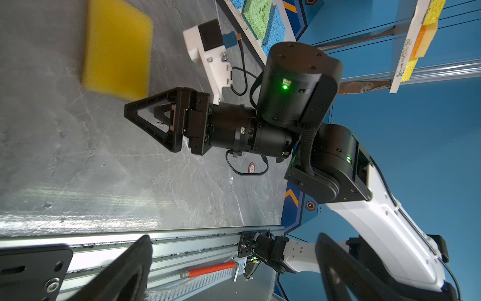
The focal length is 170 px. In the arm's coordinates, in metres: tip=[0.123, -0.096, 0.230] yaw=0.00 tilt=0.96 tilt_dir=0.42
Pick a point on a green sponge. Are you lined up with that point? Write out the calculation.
Green sponge: at (256, 10)
Where the gripper would land if it went straight down: (100, 174)
Offset right in the image ≈ 0.265 m
Offset up in the image ≈ 0.282 m
Image right, in the arm's axes = (cos(yaw), sin(yaw)) = (cos(0.00), sin(0.00)) = (1.000, 0.000)
Image up, in the arm's axes = (-sin(yaw), cos(yaw)) = (0.000, 1.000)
Move = offset right × image right + offset up × image up = 0.265 × (1.000, 0.000) + 0.282 × (0.000, 1.000) = (0.265, 0.282) m
Target = tip + move = (0.123, -0.096) + (0.265, 0.282) = (0.388, 0.186) m
Length of the move = √(0.265² + 0.282²) = 0.387 m
Lined up (within 0.02 m)? 0.387 ≥ 0.02, so no
